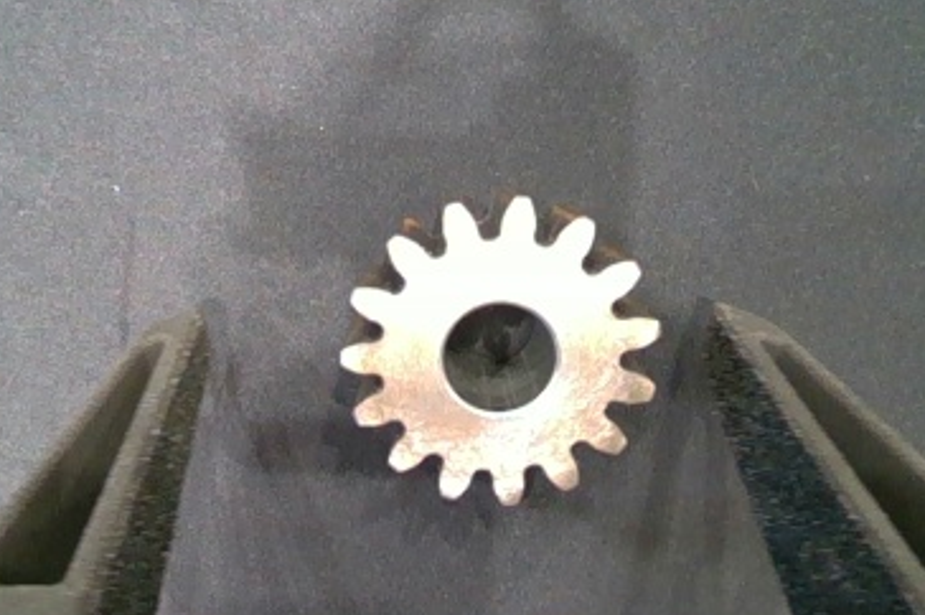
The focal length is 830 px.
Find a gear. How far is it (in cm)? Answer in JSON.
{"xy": [496, 410], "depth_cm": 11.8}
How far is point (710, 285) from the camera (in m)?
0.128
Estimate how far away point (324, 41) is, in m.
0.123
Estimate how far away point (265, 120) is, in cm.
12.7
